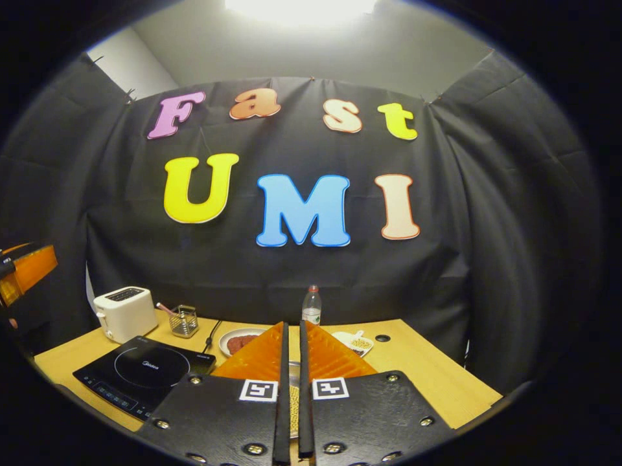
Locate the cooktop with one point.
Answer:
(146, 372)

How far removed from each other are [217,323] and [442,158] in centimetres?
124.8

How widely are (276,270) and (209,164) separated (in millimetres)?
549

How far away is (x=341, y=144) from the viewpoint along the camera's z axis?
0.794 m

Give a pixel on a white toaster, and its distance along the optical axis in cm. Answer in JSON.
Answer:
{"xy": [124, 313], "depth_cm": 35.4}

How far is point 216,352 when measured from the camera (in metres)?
0.462

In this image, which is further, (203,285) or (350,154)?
(350,154)

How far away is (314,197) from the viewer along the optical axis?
76.6cm

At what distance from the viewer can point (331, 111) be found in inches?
31.83

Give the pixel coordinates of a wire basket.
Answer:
(186, 320)

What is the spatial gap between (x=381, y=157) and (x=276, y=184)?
0.462m

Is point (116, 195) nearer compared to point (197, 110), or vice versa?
point (116, 195)

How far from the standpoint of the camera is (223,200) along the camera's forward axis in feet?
2.377

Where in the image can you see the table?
(424,375)

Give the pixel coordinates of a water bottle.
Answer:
[312, 305]

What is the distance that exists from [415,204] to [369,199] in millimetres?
210

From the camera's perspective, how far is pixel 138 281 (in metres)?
0.642

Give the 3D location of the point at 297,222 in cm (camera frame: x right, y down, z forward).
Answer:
(-5.0, -4.1, 75.4)

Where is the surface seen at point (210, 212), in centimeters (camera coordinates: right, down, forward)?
(-37.4, -9.0, 71.4)

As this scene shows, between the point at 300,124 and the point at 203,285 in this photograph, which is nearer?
the point at 203,285

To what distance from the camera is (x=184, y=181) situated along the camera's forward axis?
700 mm

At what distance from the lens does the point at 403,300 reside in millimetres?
749

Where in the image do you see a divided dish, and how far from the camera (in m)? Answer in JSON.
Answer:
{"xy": [356, 340], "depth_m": 0.569}
